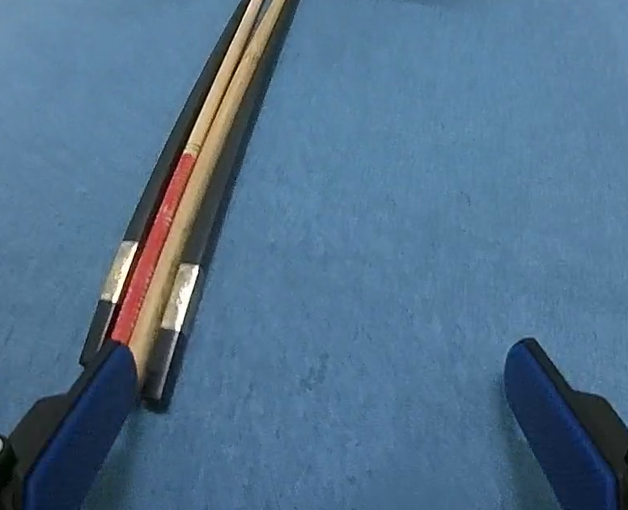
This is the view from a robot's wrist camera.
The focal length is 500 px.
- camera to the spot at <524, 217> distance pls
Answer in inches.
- 6.0 inches.
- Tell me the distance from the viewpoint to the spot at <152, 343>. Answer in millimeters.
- 132 millimeters.
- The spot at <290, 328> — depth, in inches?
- 5.3 inches.
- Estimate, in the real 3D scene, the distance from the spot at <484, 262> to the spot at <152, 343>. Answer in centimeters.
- 9.9 centimeters.
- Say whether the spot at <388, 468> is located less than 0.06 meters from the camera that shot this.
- Nope.
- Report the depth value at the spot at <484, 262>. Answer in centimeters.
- 14.4 centimeters.
